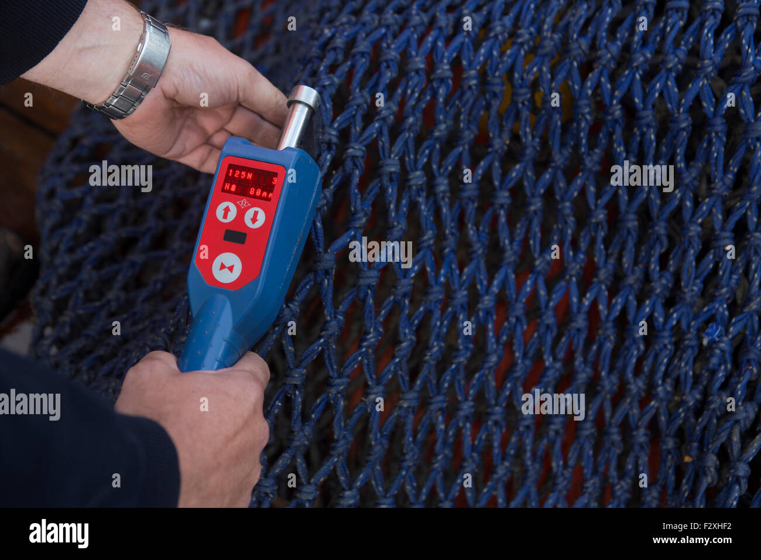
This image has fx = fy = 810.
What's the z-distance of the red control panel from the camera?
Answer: Approximately 19.5 in.
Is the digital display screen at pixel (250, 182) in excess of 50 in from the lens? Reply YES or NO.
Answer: NO
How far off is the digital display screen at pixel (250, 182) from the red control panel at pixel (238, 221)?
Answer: I get 1.0 in.
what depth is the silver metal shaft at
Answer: Close to 20.4 in.
